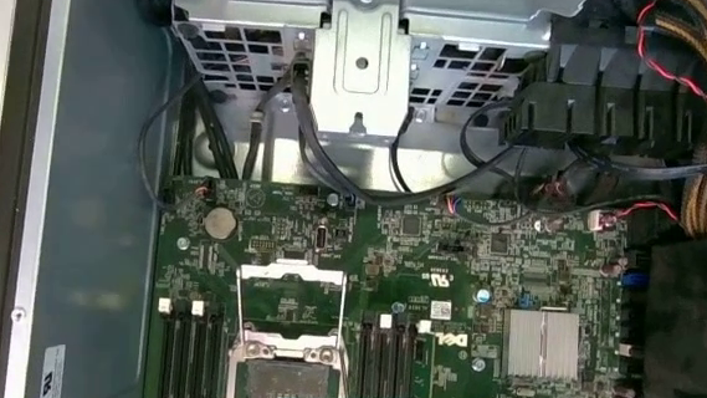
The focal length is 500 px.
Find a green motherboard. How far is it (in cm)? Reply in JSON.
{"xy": [433, 304], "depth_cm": 31.6}
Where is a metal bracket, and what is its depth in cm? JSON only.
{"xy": [360, 65], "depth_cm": 24.6}
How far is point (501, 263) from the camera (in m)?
0.319
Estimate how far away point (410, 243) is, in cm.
32.0
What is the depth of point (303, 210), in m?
0.321
